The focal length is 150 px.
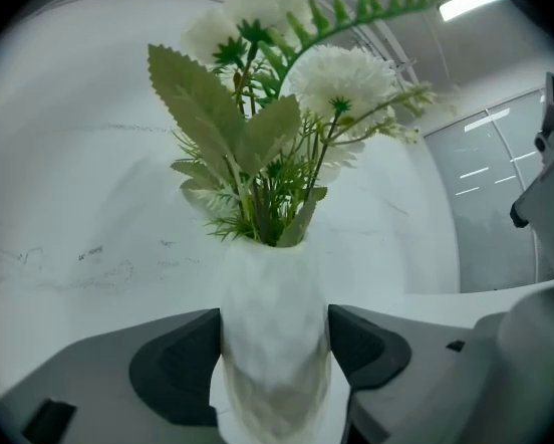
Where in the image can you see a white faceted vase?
(274, 328)

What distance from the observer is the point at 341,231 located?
0.270 m

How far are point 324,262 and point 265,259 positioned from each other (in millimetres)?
168

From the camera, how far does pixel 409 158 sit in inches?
41.44

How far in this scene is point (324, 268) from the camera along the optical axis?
0.717 ft

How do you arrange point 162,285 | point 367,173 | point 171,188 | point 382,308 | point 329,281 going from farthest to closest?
point 367,173, point 382,308, point 329,281, point 171,188, point 162,285

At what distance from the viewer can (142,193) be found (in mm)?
123

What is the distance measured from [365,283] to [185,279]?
0.315 meters

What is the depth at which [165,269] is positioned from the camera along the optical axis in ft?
0.385

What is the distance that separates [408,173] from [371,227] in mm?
996

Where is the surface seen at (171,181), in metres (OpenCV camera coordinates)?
(-0.113, -0.045, 0.142)

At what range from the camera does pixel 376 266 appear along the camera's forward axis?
1.029 feet

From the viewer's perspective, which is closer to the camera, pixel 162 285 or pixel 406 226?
pixel 162 285

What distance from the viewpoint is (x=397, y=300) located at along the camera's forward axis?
0.346 m

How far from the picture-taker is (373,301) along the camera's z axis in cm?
27.1

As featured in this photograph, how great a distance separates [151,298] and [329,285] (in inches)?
8.92

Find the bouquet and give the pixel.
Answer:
[288, 128]

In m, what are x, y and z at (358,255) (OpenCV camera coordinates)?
(0.166, 0.067, 0.280)
